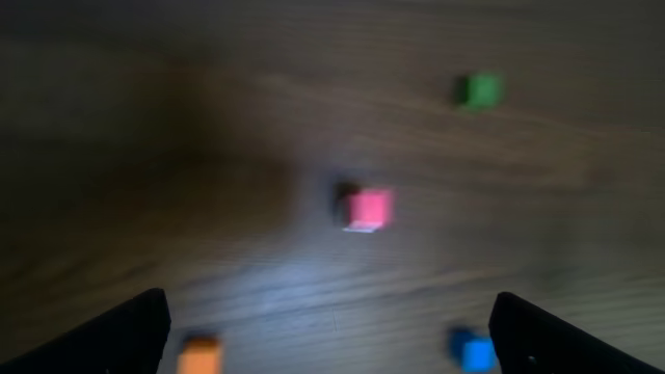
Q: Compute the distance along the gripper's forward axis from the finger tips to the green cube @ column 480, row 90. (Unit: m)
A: approximately 0.254m
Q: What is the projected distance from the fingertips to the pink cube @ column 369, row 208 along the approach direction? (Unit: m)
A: approximately 0.159m
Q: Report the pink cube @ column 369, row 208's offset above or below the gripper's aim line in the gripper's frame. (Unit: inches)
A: 2.2in down
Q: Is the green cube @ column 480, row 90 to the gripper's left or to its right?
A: right
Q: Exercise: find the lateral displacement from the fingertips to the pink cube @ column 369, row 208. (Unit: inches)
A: 1.1in right
